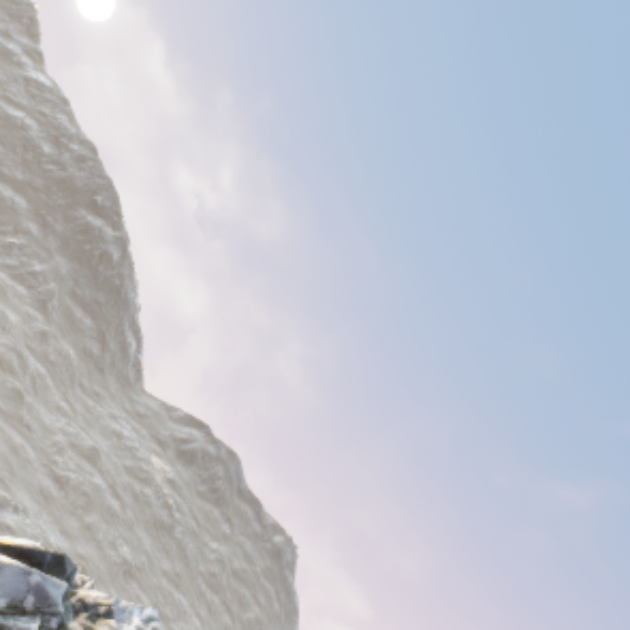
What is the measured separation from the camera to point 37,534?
41.8m

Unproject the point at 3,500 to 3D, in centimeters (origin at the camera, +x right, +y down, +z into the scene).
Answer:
(-2017, 1201, 4014)

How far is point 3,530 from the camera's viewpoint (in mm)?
37206

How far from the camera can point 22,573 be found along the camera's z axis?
804 cm

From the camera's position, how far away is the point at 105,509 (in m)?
62.0

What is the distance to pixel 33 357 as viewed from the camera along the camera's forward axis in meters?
69.1

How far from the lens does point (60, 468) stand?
57806 mm

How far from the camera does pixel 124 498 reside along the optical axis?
70382 mm

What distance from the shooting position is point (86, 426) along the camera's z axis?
7473cm

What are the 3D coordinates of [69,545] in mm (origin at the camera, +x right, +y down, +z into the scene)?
(-19220, 18020, 49162)

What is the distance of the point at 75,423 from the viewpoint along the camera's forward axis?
7127 cm
